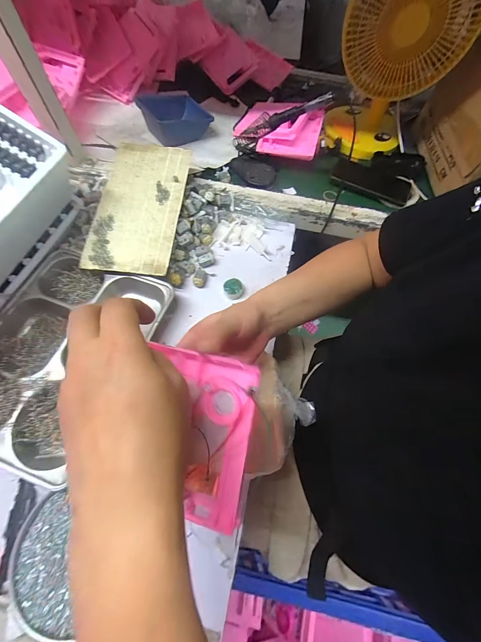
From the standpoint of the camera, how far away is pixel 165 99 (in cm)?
57.9

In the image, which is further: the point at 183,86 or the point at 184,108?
the point at 183,86

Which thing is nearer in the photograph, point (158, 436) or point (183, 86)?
point (158, 436)

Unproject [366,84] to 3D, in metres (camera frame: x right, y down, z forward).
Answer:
(0.256, -0.482, 0.506)

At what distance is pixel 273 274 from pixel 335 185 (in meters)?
0.27

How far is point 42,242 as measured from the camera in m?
0.43

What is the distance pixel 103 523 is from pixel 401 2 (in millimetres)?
737

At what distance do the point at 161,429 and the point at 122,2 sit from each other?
0.99 meters

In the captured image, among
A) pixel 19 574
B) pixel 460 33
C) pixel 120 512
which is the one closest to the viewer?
pixel 120 512

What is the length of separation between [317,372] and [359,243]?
0.696ft

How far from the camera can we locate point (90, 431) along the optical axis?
140 mm

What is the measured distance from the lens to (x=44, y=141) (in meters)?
0.35

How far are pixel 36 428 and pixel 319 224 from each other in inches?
22.27

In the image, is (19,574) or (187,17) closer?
(19,574)

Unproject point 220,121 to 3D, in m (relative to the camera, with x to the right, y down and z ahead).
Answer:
(-0.049, -0.499, 0.629)

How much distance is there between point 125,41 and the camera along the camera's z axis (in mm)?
614

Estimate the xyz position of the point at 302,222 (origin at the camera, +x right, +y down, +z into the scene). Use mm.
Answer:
(131, -207, 536)

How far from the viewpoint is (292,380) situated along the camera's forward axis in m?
0.46

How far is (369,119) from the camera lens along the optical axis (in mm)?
645

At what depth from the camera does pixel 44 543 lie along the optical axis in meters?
0.30

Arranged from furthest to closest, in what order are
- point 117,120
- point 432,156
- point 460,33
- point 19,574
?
point 117,120 → point 432,156 → point 460,33 → point 19,574

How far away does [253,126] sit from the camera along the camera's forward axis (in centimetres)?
49.5

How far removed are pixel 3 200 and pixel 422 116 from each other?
877mm
